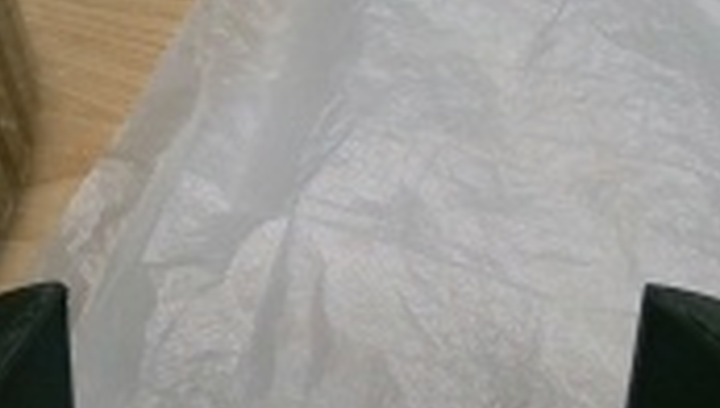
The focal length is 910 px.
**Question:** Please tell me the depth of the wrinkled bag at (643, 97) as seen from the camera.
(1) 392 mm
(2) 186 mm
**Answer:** 2

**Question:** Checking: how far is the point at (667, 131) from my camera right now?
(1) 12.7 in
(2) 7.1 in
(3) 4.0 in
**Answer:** 2

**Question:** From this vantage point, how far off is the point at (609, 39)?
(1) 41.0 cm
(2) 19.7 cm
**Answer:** 2

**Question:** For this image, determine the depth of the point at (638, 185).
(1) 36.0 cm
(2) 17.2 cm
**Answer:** 2

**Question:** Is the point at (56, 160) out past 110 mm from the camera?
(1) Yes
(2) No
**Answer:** 1

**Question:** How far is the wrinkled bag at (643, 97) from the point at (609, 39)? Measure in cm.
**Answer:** 1.7 cm

